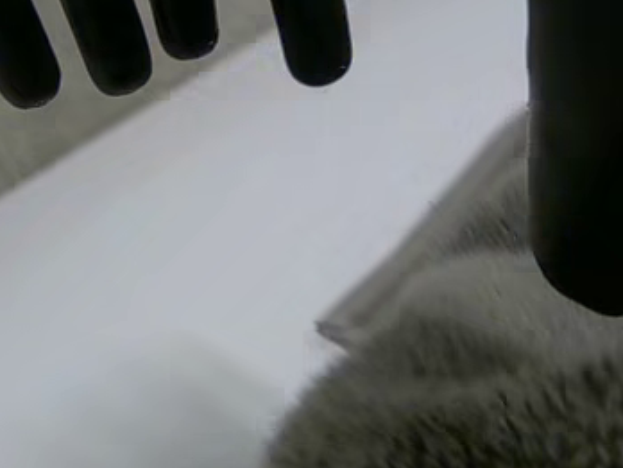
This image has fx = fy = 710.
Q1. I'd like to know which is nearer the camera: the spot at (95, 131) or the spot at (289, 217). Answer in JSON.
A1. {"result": "spot at (289, 217)"}

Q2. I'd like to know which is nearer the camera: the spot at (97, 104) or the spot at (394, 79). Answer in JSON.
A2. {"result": "spot at (394, 79)"}

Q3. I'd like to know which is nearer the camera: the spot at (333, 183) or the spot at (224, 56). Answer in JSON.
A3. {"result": "spot at (333, 183)"}

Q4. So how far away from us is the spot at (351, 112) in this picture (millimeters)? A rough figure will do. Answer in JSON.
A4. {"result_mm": 514}

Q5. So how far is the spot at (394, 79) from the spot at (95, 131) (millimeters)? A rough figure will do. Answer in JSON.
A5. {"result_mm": 298}

